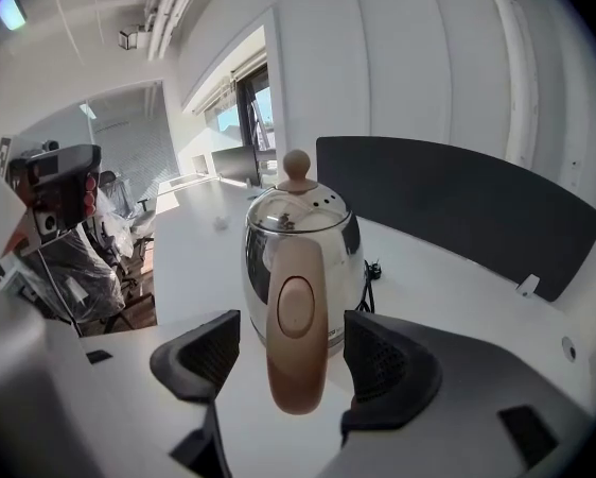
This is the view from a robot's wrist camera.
Prompt: What depth does the camera see pixel (204, 170) at (meters)? No need to be exact.
Response: 1.66 metres.

Prompt: How much distance separates the camera from pixel (265, 129) (meters)? No need to be exact.
Response: 1.37 metres.

Prompt: So how far away from us is pixel (381, 273) in this picture (meters)? No need to be exact.
Response: 0.32 metres.

Prompt: Pixel (167, 296) vs pixel (243, 345): is the first one farther from the camera?
Response: Yes.

Prompt: If I drew a straight line from pixel (218, 174) to pixel (204, 170), how long would it be (meters)? No need to be exact.
Response: 0.60 metres.

Prompt: What depth does the camera see pixel (422, 206) at (meters)? No need to be exact.
Response: 0.35 metres.

Prompt: Along the viewing direction, how far away is pixel (218, 174) (meters)? No need to be exact.
Response: 1.30 metres.

